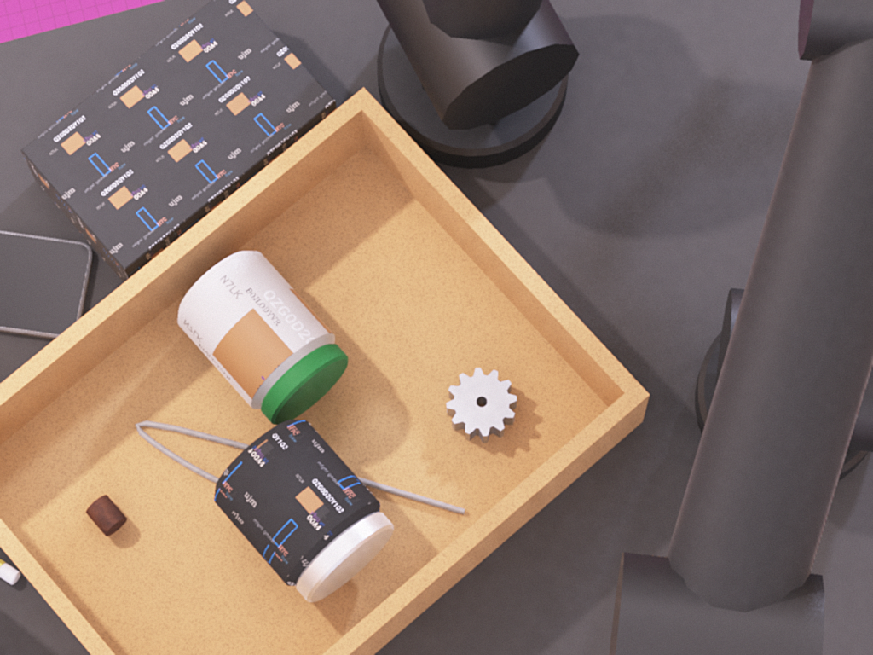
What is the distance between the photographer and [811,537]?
141.0 cm

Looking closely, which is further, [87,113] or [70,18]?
[70,18]

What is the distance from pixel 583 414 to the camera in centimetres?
185.7

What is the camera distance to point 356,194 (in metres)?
1.905

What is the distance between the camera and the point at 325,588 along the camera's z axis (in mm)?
1778

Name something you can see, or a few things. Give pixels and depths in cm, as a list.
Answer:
- jar (262,336): 179.6 cm
- cylinder (106,515): 182.1 cm

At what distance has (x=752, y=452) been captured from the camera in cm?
139.4

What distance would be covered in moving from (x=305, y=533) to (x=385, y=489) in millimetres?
109

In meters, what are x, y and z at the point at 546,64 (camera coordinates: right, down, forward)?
(0.076, -0.181, 1.796)

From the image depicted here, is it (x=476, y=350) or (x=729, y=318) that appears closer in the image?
(x=729, y=318)

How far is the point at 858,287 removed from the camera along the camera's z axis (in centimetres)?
138.4

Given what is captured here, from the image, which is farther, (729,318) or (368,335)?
(368,335)

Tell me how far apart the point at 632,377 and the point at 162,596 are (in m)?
0.362

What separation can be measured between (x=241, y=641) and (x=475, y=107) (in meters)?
0.405

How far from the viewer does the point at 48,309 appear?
1878 mm

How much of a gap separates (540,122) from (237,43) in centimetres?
22.5

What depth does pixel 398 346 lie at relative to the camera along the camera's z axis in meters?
1.872

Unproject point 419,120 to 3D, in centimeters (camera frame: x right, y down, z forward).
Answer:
(-1.3, -14.9, 188.6)
